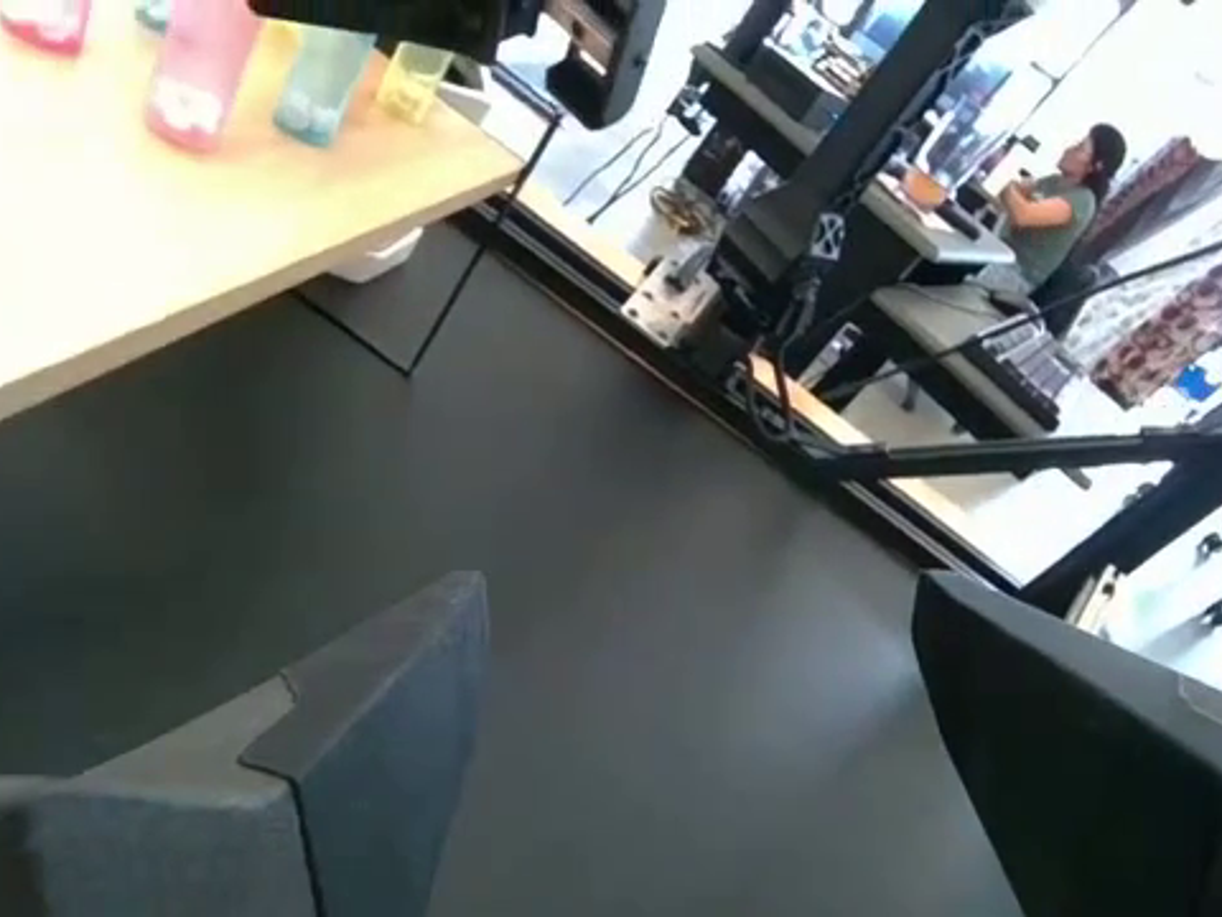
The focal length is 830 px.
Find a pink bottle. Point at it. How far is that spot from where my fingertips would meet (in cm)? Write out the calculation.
Where the fingertips would meet: at (696, 610), depth ≈ 11.0 cm
Pink bottle: at (202, 49), depth ≈ 24.2 cm
Forward = object depth - fingertip depth = 24.2 - 11.0 = 13.2 cm
Right of the fingertips ≈ -13.4 cm
Down from the fingertips ≈ -14.2 cm
Straight-line distance = √(forward² + right² + down²) = √(13.2² + (-13.4)² + (-14.2)²) = 23.6 cm
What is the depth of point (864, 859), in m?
0.43
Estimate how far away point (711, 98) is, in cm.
115.0
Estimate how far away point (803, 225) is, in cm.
62.4
